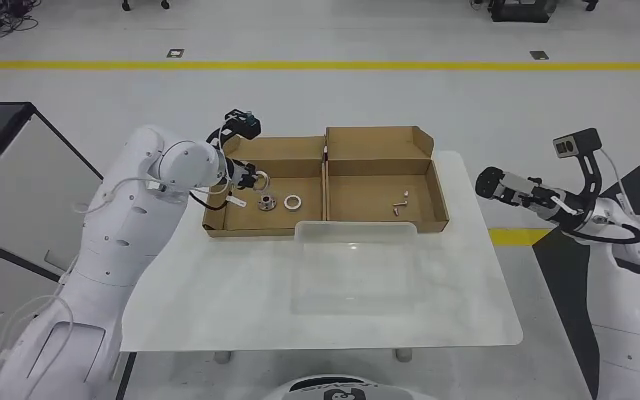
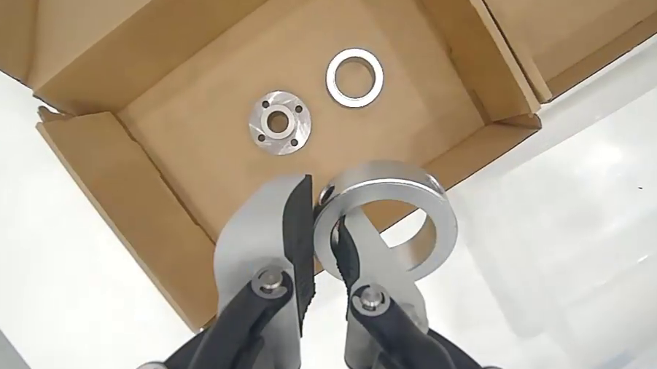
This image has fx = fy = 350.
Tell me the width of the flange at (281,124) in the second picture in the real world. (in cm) 5.7
